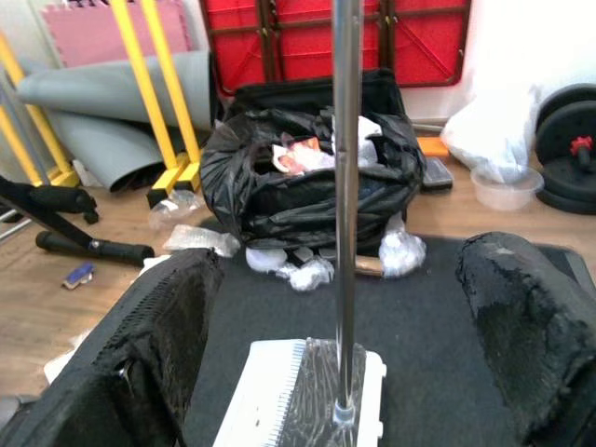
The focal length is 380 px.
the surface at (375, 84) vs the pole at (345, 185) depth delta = 76.0 centimeters
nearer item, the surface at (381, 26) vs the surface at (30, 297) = The surface at (30, 297)
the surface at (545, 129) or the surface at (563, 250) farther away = The surface at (545, 129)
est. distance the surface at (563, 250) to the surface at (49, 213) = 118.3 centimeters
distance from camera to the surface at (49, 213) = 89.7 centimeters
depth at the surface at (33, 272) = 102.5 centimeters
